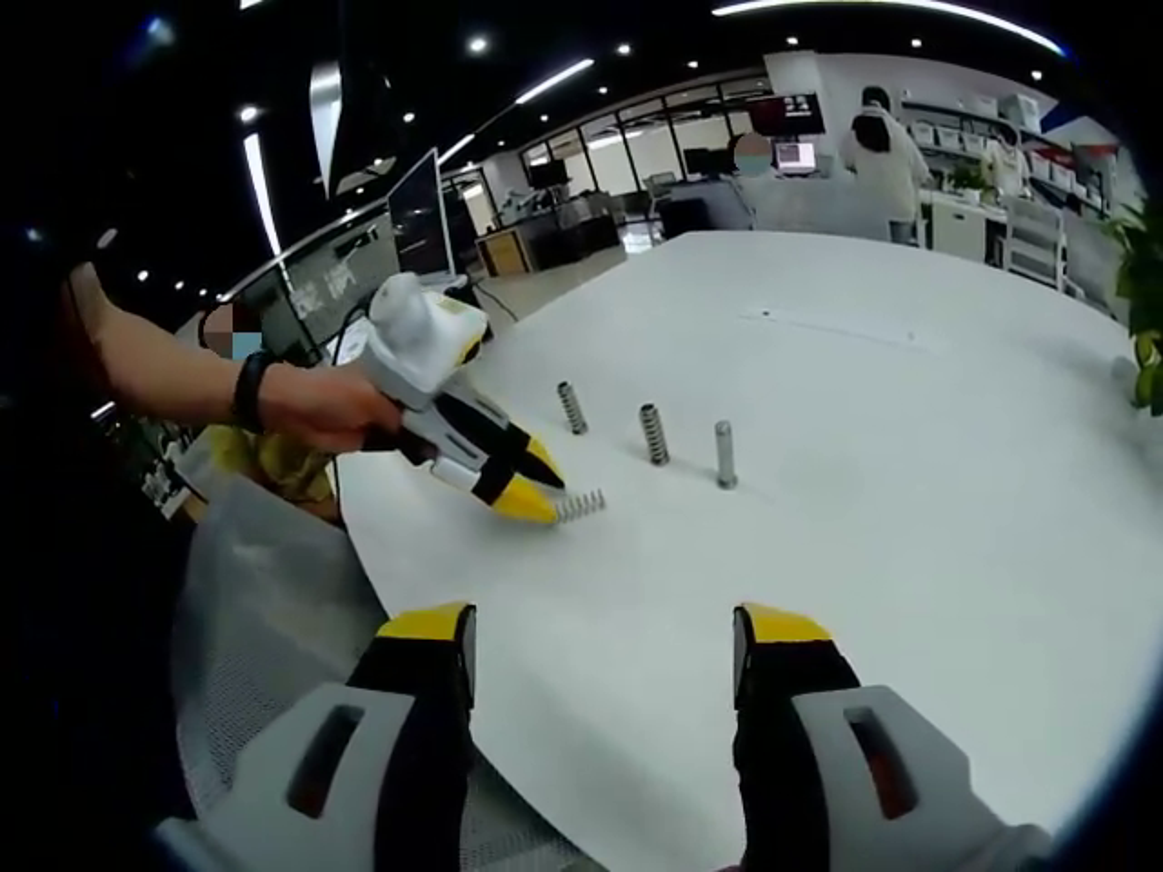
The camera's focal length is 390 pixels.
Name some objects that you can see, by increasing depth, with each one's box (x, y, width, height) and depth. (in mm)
silver metal bolt: [714, 420, 24, 69]; 287 mm
black computer monitor: [387, 149, 67, 125]; 562 mm
white chair: [743, 178, 147, 64]; 839 mm
black computer monitor: [683, 147, 28, 27]; 4147 mm
black computer monitor: [529, 160, 40, 31]; 4222 mm
wooden desk: [476, 229, 56, 47]; 4764 mm

